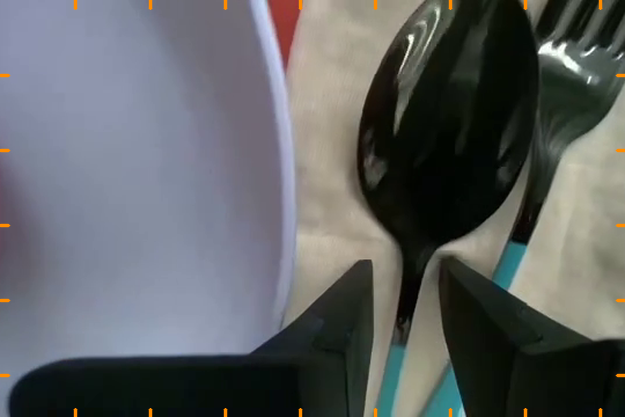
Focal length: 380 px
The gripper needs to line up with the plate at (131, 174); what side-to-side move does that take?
3.3 inches left.

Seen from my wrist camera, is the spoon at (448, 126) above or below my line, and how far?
1.6 inches up.

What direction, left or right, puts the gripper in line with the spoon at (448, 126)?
Right.

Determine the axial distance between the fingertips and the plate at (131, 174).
0.6 inches.

